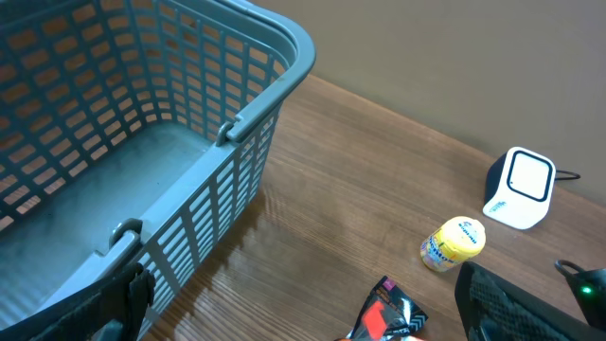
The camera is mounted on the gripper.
Depth-wise, the bottle near (454, 242) exceeds the blue basket near (285, 57) by 3.7 in.
The z-distance from the camera to the point at (406, 169) is 24.2 in.
The scanner near (520, 186) sits 21.2 in from the camera.
The wrapper near (383, 315) sits 16.4 in from the camera.
